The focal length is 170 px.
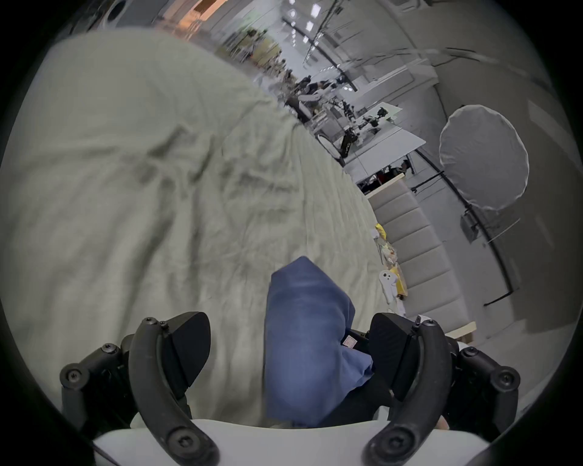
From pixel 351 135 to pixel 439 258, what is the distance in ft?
8.30

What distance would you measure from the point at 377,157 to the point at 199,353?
3.52m

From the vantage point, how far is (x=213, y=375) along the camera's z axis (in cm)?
9.6

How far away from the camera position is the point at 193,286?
4.90 inches

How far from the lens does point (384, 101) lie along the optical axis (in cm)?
412.2

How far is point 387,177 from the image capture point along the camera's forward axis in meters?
3.68

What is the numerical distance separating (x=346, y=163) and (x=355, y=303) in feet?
12.09

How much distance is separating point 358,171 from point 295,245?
3.21 metres

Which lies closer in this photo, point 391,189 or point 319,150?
point 319,150

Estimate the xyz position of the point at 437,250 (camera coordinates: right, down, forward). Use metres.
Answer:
(0.830, 0.094, 0.757)

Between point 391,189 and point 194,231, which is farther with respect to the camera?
point 391,189

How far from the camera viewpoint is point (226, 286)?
15.0 centimetres

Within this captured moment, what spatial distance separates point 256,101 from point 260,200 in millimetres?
490

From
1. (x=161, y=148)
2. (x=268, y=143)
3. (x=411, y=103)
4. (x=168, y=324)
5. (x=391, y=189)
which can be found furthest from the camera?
(x=411, y=103)

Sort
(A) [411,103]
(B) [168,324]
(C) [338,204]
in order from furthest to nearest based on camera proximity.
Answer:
1. (A) [411,103]
2. (C) [338,204]
3. (B) [168,324]

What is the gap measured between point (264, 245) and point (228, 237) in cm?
5.2

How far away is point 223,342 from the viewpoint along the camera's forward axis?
0.12 metres

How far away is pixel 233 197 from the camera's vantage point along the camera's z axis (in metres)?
0.21

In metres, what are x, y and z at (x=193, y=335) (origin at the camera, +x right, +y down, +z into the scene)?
(-0.051, 0.053, 0.070)

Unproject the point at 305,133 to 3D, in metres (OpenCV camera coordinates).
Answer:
(0.067, -0.497, 0.765)

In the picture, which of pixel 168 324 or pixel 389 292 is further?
pixel 389 292

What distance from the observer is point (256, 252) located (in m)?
0.20

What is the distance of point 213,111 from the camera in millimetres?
259
